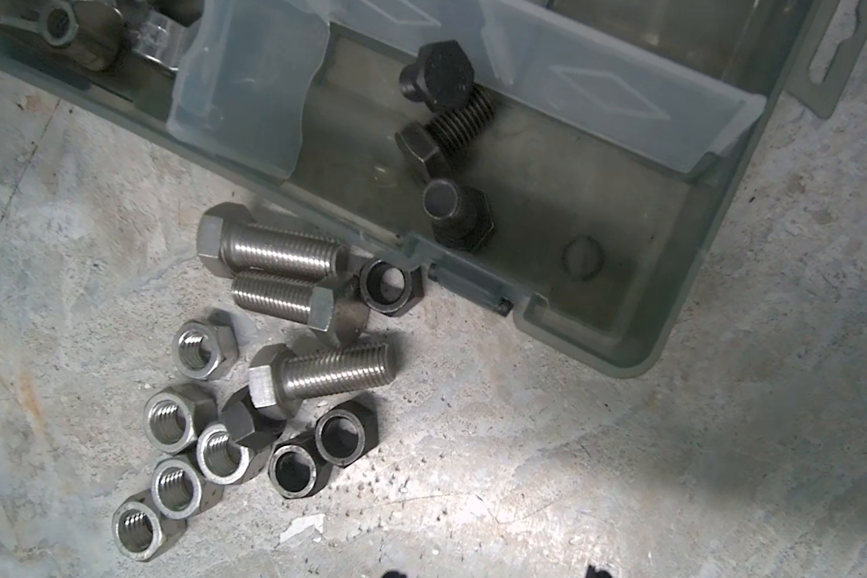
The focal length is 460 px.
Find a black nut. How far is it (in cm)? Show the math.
Pixel: (347, 434)
Edge pixels: (319, 451), (375, 413)
Apparent size = sqrt((375 - 319)**2 + (451 - 413)**2) = 68 px
Real size ~ 2.5 cm
Distance = focal length * real size / apparent size = 460 * 2.5 / 68 = 16.9 cm
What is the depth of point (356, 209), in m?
0.18
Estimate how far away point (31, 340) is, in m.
0.20
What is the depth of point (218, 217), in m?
0.16
